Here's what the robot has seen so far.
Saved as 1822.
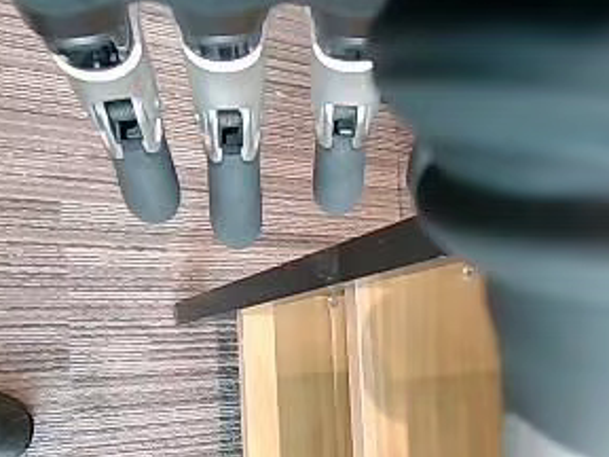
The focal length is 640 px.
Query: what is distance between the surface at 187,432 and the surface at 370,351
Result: 28.5 centimeters.
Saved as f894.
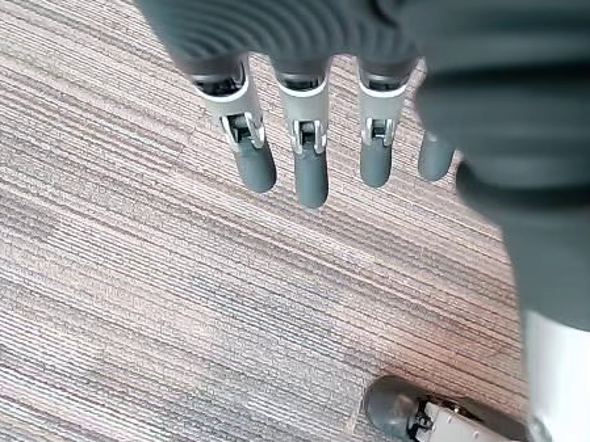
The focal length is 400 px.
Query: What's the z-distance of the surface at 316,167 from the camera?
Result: 17.4 centimeters.
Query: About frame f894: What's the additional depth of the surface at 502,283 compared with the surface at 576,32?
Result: 38.8 centimeters.
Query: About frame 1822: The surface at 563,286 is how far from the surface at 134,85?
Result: 10.7 centimeters.
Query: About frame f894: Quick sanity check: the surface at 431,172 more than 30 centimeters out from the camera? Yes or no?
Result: No.
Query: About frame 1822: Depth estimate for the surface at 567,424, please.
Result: 6.1 centimeters.
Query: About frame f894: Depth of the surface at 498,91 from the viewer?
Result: 4.6 centimeters.
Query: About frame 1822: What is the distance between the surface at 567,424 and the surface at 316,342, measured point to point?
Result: 46.9 centimeters.
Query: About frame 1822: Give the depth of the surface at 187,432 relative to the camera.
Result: 58.1 centimeters.
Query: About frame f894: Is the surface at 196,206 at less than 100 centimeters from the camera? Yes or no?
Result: Yes.
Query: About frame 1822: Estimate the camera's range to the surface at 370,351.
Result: 37.1 centimeters.
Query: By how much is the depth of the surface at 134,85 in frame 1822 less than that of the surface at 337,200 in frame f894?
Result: 31.8 centimeters.
